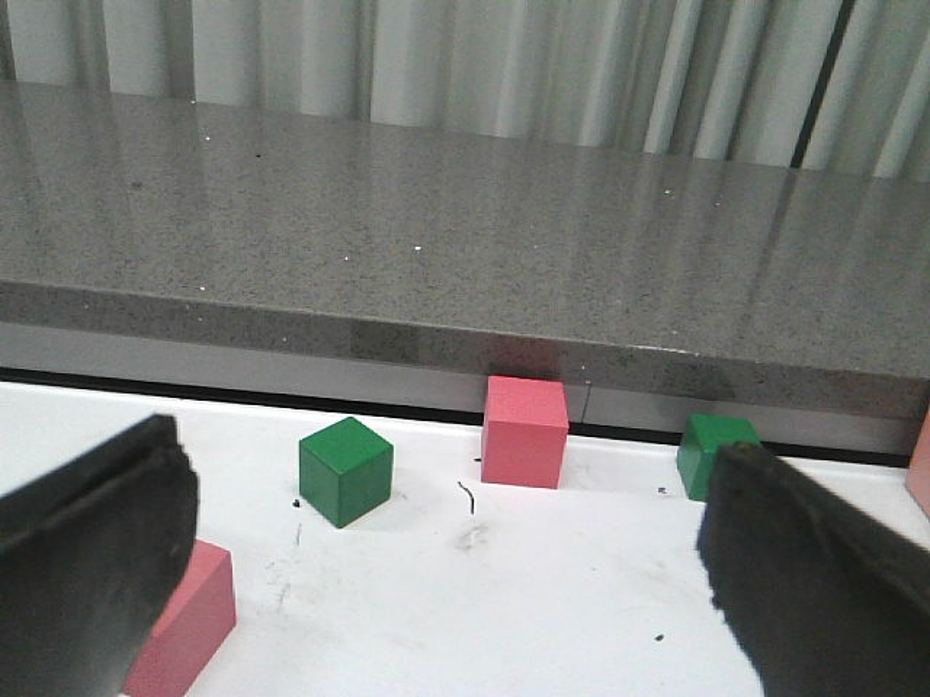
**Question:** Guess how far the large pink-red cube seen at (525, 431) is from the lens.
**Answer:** ~52.1 cm

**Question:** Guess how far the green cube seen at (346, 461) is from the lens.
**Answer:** ~48.0 cm

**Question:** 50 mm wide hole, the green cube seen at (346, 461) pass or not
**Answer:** no

